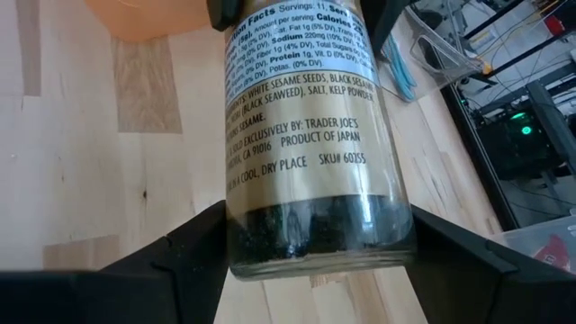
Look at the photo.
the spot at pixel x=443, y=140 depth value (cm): 48.8
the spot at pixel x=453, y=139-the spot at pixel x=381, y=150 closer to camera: spot at pixel x=381, y=150
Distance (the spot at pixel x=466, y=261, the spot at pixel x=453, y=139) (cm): 51.1
